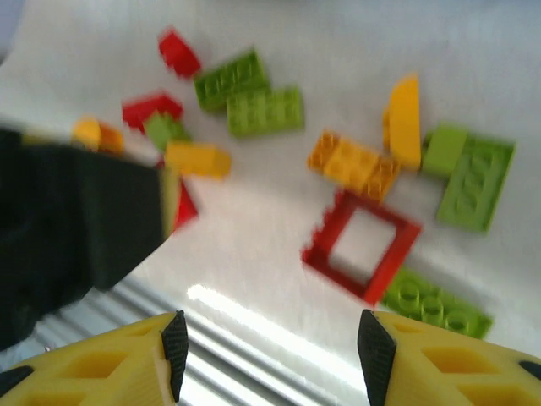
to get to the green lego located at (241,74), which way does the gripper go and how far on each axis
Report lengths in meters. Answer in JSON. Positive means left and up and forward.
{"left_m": 0.025, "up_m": 0.047, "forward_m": 0.240}

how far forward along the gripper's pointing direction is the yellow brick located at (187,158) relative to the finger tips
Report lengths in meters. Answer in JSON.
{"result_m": 0.199}

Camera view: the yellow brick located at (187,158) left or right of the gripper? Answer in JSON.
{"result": "left"}

